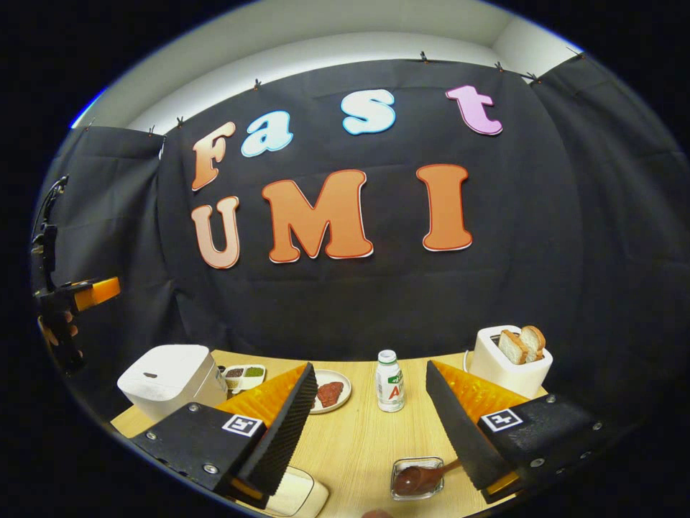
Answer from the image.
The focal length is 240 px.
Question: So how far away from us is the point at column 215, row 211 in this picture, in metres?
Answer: 0.820 metres

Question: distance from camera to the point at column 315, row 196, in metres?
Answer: 0.720 metres

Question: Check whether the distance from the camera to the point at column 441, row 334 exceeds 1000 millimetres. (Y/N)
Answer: N

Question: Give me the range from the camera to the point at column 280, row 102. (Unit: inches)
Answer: 27.1 inches

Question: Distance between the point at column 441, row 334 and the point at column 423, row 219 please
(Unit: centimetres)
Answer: 43.5 centimetres

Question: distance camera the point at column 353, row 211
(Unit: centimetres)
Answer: 70.2 centimetres

